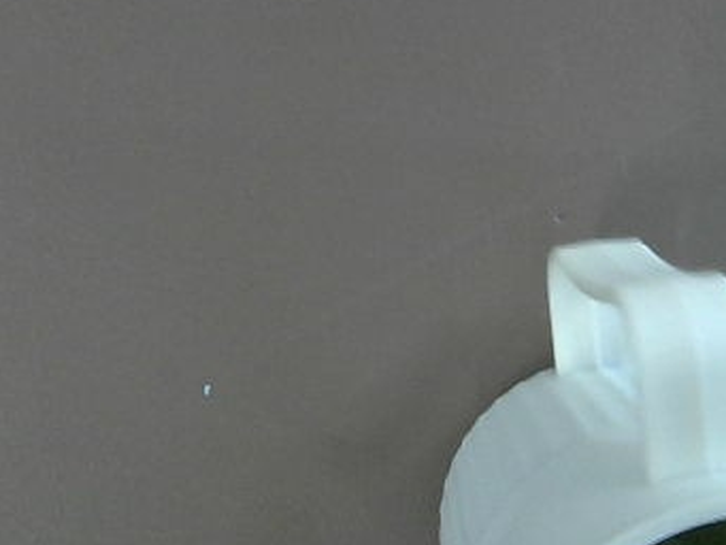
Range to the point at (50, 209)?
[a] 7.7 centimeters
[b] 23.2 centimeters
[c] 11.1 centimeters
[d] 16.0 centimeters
b

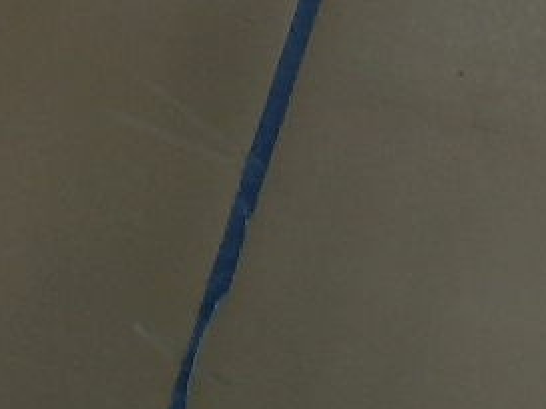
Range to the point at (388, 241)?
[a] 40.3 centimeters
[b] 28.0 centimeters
a

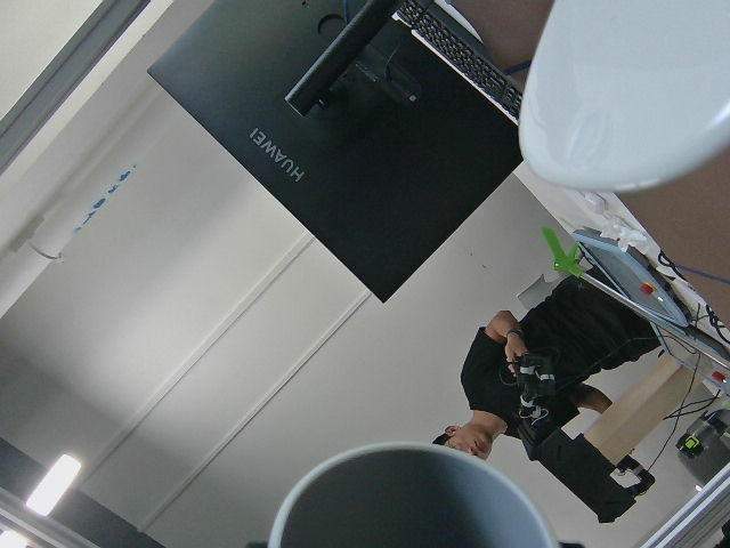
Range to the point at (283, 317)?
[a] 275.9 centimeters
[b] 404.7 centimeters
a

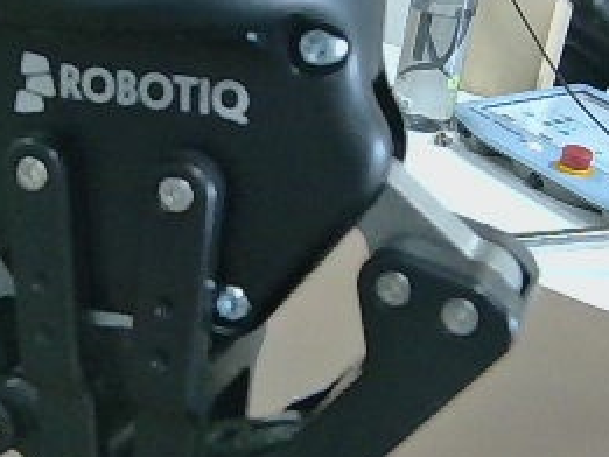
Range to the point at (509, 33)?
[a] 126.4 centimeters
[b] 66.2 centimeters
a

